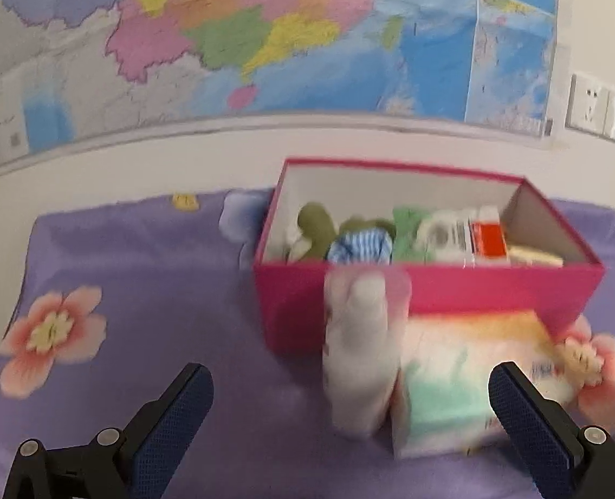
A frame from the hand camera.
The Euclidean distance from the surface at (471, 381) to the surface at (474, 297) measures 70 millimeters.
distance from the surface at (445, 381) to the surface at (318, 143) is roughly 311 millimeters
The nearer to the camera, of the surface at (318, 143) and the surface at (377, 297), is the surface at (377, 297).
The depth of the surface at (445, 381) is 168 millimeters.
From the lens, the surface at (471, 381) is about 166 millimeters away.
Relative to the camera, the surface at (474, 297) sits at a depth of 215 millimeters.
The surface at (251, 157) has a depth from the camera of 400 millimeters.
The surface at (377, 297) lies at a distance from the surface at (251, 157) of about 298 millimeters.
